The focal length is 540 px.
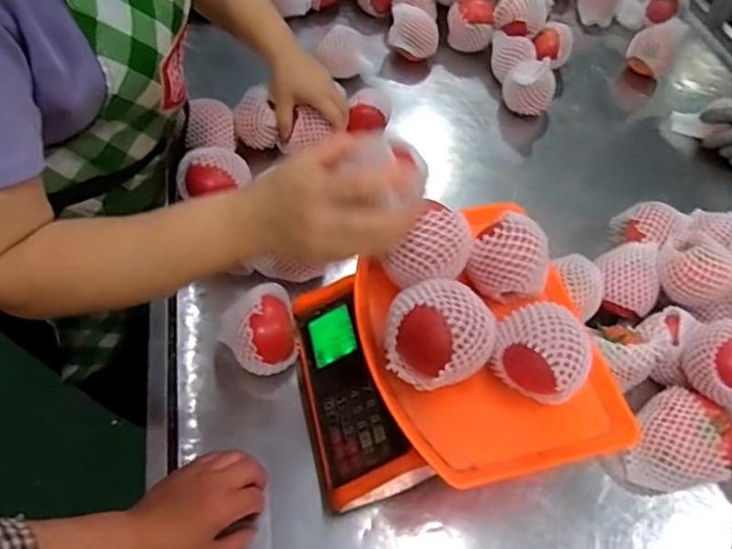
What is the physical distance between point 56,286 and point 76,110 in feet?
0.500

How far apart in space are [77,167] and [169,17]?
0.175 m

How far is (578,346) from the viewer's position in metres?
0.461

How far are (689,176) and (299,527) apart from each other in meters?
0.794

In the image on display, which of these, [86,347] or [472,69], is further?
[472,69]

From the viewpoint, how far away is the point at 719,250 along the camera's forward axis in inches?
25.42

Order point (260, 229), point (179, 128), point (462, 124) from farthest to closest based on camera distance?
1. point (462, 124)
2. point (179, 128)
3. point (260, 229)

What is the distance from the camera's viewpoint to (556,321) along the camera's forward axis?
0.467 m

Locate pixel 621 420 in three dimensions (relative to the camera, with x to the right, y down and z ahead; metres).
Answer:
(0.230, 0.131, 0.487)

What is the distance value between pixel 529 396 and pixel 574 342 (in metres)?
0.074

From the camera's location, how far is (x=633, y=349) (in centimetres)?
59.3

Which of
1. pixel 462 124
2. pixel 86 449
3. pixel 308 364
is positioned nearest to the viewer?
pixel 308 364

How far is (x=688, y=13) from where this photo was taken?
1044 millimetres

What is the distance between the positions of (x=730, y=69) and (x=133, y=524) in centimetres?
115.1

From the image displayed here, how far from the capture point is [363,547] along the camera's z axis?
0.528m

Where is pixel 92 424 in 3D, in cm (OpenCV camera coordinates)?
(-70.7, 38.7, 140.8)

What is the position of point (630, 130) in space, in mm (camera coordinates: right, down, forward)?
(438, -239, 898)

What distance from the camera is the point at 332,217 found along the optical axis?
0.391 metres

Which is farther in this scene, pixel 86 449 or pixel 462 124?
pixel 86 449

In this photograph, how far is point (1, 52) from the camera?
1.258ft

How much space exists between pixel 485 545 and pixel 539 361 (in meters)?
0.212

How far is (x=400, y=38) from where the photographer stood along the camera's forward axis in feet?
3.012
